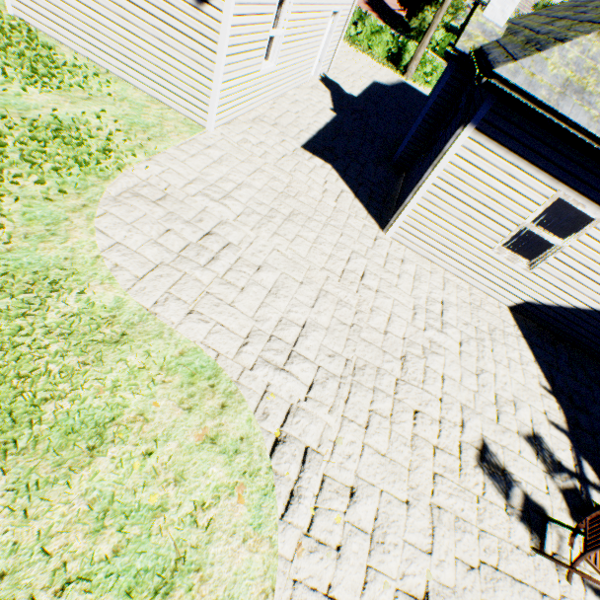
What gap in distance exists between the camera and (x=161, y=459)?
3267mm

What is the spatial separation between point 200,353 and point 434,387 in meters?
3.82

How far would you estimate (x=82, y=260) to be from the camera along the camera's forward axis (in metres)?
4.31

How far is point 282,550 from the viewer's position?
10.4 feet

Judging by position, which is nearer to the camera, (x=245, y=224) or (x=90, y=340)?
(x=90, y=340)

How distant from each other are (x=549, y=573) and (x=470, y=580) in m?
1.35

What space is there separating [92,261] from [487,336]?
7.37 meters

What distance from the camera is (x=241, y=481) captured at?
3.41 meters

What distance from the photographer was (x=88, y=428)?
3.20 metres

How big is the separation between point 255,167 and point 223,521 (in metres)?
6.71

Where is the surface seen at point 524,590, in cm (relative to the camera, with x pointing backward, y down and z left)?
(-379, 357, -276)

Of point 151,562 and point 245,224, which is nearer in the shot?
point 151,562

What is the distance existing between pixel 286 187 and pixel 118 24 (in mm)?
4709

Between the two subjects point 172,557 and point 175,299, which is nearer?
point 172,557

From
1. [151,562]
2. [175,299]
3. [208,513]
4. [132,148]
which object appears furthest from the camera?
[132,148]

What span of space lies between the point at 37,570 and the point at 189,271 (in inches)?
138

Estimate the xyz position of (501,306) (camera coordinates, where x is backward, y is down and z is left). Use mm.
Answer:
(-7655, 163, -4932)

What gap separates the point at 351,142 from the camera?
34.0ft

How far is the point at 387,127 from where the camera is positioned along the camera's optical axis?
12658mm

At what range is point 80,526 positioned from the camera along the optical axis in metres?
2.76

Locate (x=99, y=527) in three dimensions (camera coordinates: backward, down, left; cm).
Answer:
(-279, 203, 178)

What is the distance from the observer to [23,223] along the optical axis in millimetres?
4318

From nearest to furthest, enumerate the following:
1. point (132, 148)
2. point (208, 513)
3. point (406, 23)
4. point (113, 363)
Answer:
point (208, 513) < point (113, 363) < point (132, 148) < point (406, 23)
